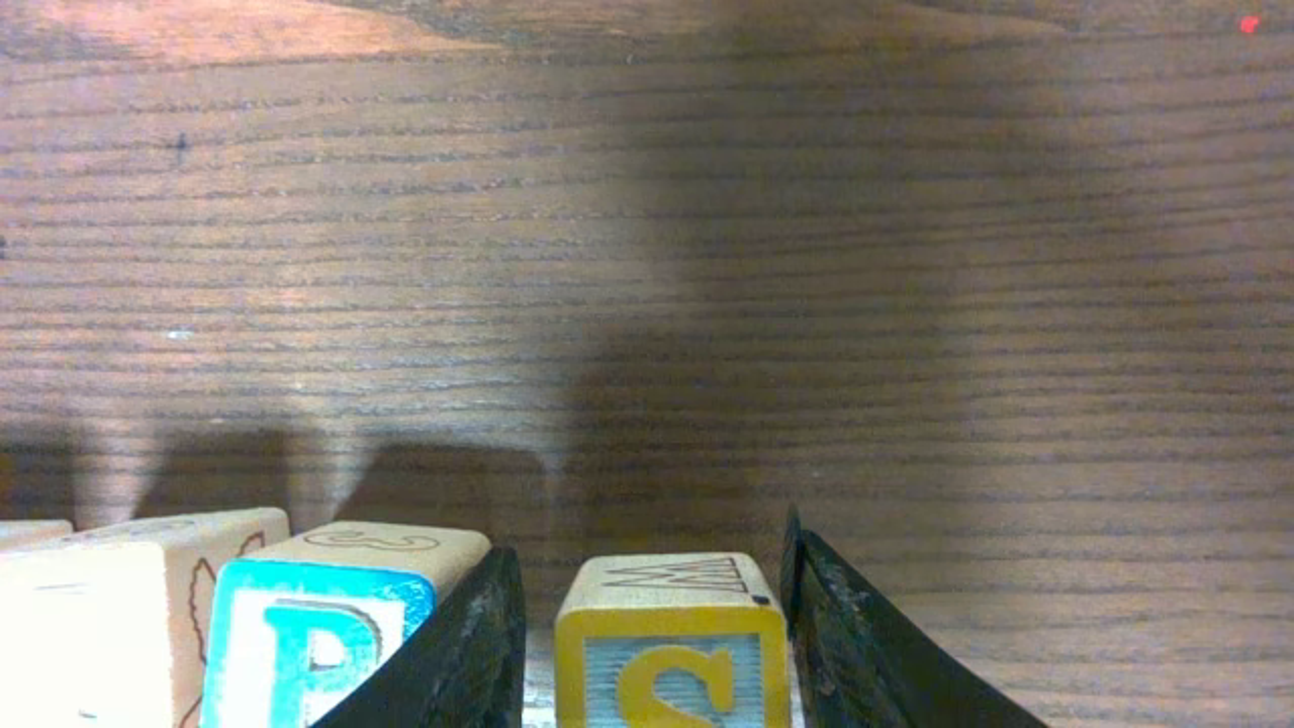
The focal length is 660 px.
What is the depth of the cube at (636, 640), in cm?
8.0
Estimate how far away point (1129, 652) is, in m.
0.108
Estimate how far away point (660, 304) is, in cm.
11.6
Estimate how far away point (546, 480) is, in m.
0.114
